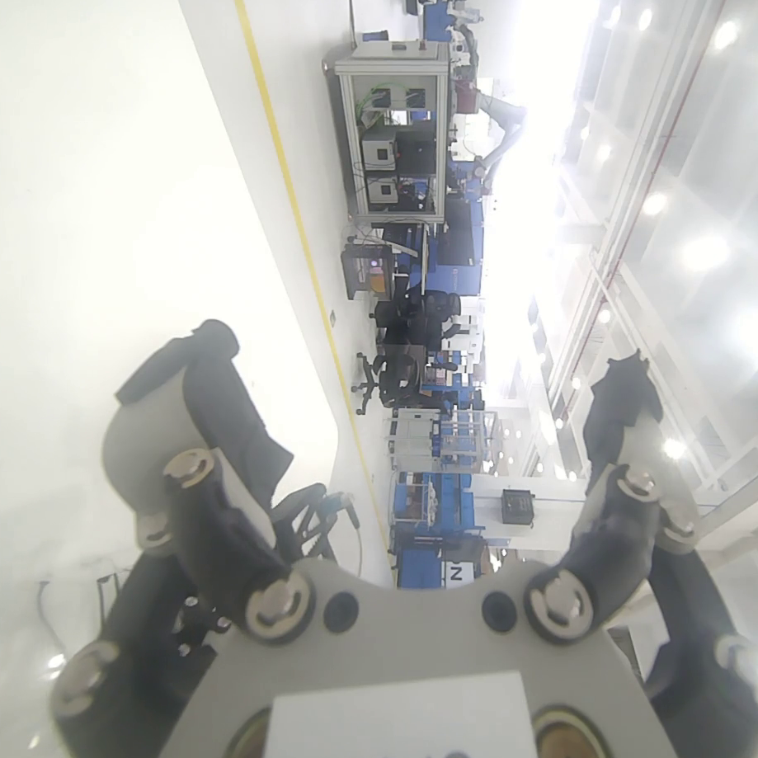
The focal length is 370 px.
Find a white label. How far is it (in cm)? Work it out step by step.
Pixel: (426, 732)
Endpoints: (270, 729), (531, 729)
Apparent span = 531 − 270 = 261 px
True span ≈ 3.9 cm
Depth = focal length × true span / apparent span = 370 × 3.9 / 261 = 5.5 cm
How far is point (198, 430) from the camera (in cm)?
8.9
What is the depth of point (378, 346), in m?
4.669
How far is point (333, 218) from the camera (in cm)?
287.8
